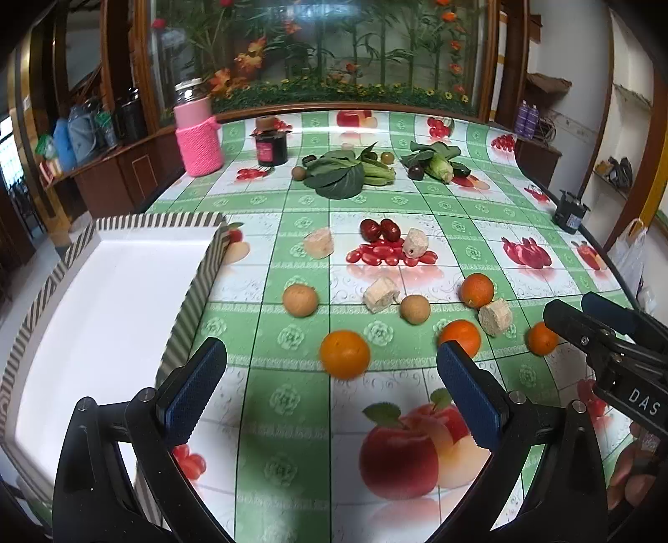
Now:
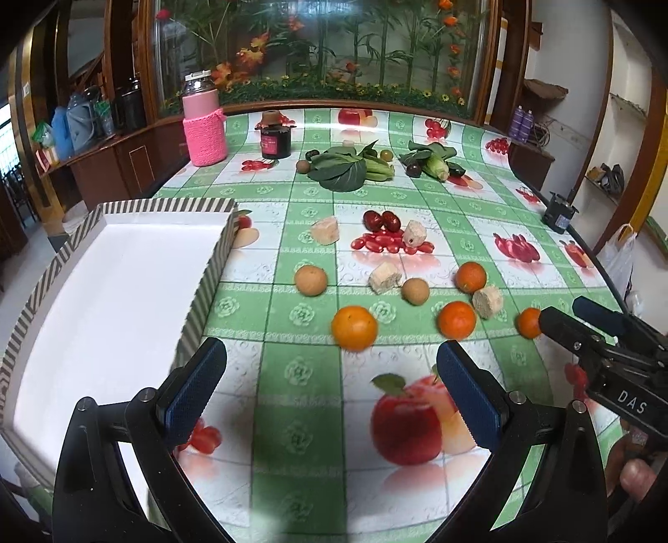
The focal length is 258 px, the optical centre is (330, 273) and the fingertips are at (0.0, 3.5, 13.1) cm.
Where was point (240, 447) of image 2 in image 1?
[224, 475]
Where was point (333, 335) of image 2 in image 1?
[323, 360]
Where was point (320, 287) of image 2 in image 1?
[310, 308]
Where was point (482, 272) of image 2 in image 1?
[489, 284]
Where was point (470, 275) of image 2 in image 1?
[476, 287]
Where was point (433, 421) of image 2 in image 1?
[430, 453]
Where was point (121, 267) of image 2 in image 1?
[112, 285]
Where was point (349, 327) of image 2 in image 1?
[337, 355]
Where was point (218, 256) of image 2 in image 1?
[204, 275]
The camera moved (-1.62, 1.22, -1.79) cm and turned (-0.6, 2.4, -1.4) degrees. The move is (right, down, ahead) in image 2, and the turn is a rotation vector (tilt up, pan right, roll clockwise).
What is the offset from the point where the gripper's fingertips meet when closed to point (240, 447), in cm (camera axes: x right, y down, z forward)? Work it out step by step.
Match in image 1: (224, 475)
Lens distortion: too large to triangulate
Depth ≈ 13.0 cm
Right of the camera ≈ -5.8 cm
Down from the camera ≈ 11.2 cm
Offset = (right, down, depth) - fingertips = (-5.8, 11.2, 13.0) - (0.0, 3.5, 13.1) = (-5.8, 7.7, -0.1) cm
If I closed now, would that point be between the fingertips? no
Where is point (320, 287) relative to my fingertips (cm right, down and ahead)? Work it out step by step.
Match in image 1: (310, 308)
Lens distortion: small
With the camera's turn undone = (310, 308) rotated by (0.6, -2.4, 1.4) degrees = (298, 305)
Shift in x = 298 - 320 = -22 px
Pixels from centre = 298 - 330 = -32 px
Depth = (focal length · move right - pixels from centre · move ahead) / shift = (258 · (-1.62) - (-32) · (-1.79)) / (-22) = (-417.96 - 57.28) / (-22) = -475.24 / (-22) = 21.6 cm
Right of the camera = (x - centre x) · depth / focal length = (320 - 330) · 21.6 / 258 = -0.8 cm
Down from the camera = (y - centre y) · depth / focal length = (287 - 273) · 21.6 / 258 = 1.2 cm
Offset = (right, down, depth) - fingertips = (-0.8, 1.2, 21.6) - (0.0, 3.5, 13.1) = (-0.8, -2.3, 8.5) cm
If I closed now, would that point be between the fingertips? no
